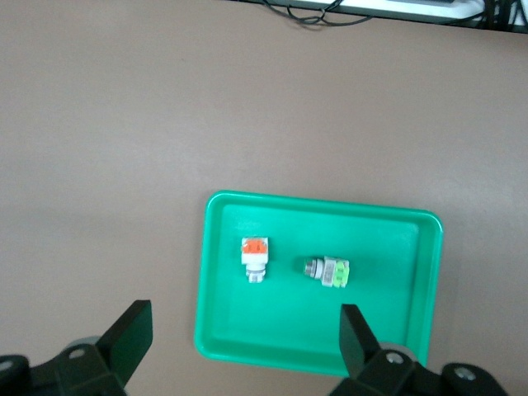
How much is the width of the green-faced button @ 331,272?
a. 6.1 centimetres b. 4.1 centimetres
b

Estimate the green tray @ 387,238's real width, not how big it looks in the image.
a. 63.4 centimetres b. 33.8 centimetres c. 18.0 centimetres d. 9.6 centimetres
b

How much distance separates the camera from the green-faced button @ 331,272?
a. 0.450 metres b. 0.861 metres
a

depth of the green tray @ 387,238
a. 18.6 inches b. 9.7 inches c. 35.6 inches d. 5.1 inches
a

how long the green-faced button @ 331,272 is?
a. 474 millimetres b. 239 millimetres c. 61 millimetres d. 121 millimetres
c

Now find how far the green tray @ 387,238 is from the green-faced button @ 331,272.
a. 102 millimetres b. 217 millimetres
a

